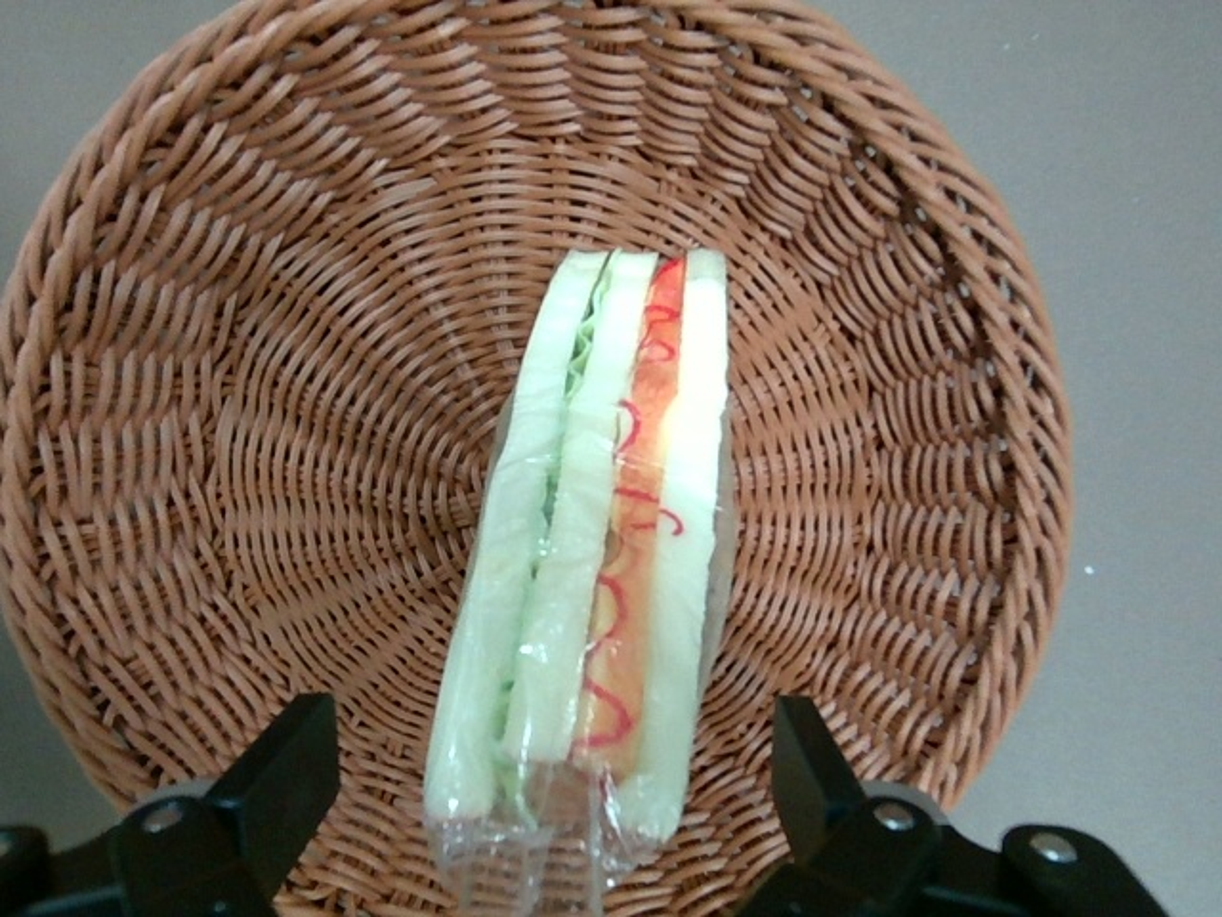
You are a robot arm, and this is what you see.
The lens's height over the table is 0.250 m.
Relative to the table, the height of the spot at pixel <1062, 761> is 0.000 m.
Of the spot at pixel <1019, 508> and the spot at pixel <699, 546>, the spot at pixel <1019, 508> is lower.
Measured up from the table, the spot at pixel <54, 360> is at 0.049 m.
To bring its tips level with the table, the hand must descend 0.097 m.
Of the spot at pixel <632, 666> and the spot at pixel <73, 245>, the spot at pixel <73, 245> is lower.
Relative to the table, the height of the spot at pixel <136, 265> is 0.039 m.
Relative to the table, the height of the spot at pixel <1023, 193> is 0.000 m.
